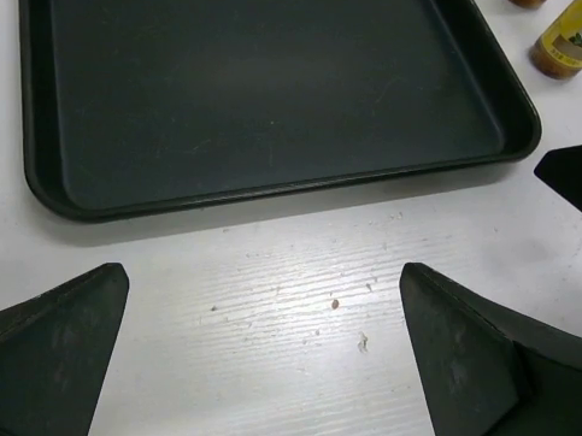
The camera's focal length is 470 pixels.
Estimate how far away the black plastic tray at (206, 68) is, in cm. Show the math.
Real size ~ 33.9 cm
Opposite edges: (23, 76), (506, 60)
Apparent size = sqrt((506 - 23)**2 + (76 - 60)**2) = 483 px
Depth = focal length * real size / apparent size = 470 * 33.9 / 483 = 33.0 cm
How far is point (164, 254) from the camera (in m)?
0.272
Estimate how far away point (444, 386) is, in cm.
11.3
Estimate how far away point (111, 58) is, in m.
0.324
